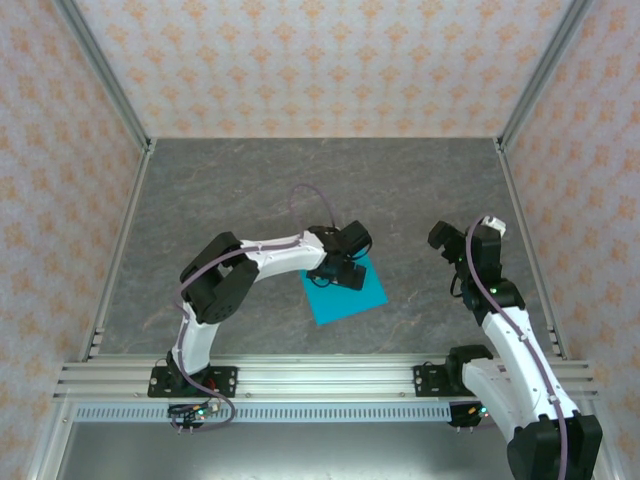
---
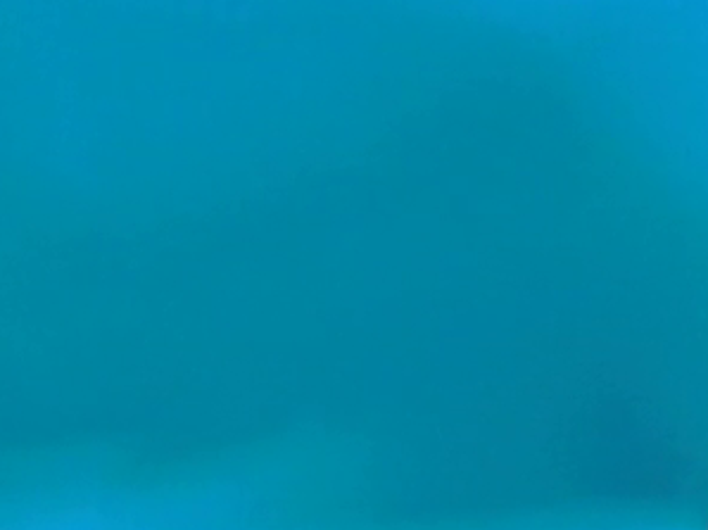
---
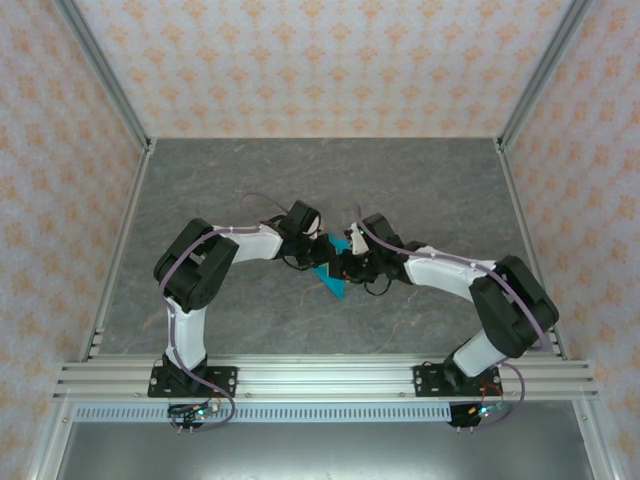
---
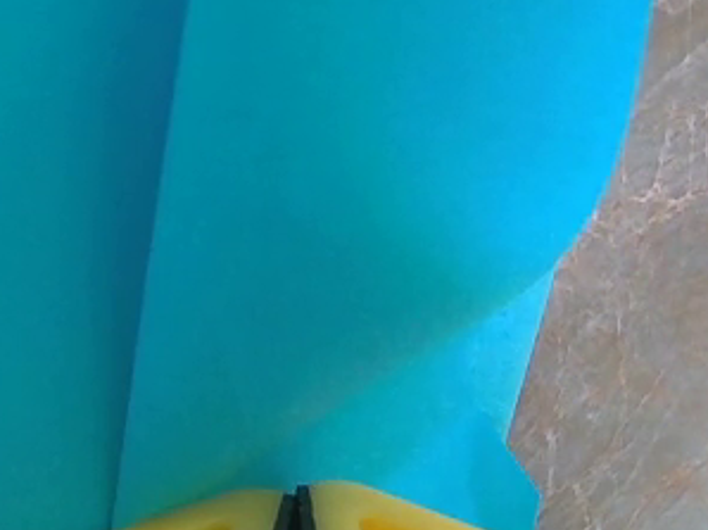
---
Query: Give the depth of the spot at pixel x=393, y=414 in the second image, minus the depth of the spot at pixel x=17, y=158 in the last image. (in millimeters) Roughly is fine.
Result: 32 mm.
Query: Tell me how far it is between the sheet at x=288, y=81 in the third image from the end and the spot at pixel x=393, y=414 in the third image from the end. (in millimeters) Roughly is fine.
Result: 34 mm.
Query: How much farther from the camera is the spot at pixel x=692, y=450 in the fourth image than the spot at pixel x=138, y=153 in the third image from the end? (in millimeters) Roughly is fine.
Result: 89 mm.
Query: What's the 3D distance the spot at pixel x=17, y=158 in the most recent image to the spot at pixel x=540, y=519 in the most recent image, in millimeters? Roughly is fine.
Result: 100 mm.
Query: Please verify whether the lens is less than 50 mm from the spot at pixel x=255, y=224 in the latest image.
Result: No.
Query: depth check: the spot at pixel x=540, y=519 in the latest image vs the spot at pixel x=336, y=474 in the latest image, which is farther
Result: The spot at pixel x=540, y=519 in the latest image.
